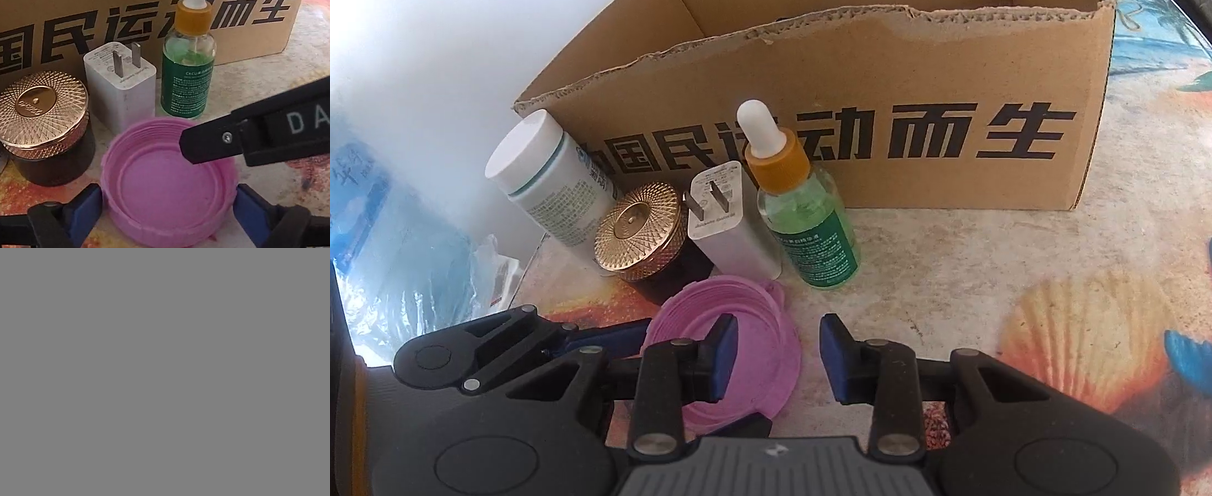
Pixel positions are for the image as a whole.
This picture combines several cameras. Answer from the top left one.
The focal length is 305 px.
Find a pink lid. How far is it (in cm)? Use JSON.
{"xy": [169, 186], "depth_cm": 15.4}
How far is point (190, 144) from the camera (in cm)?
13.0
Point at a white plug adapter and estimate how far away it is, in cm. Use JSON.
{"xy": [122, 84], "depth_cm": 16.6}
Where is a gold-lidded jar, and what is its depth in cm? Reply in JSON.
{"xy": [40, 108], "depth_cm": 15.4}
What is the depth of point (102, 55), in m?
0.183
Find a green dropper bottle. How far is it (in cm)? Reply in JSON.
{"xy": [189, 60], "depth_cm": 17.6}
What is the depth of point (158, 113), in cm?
21.7
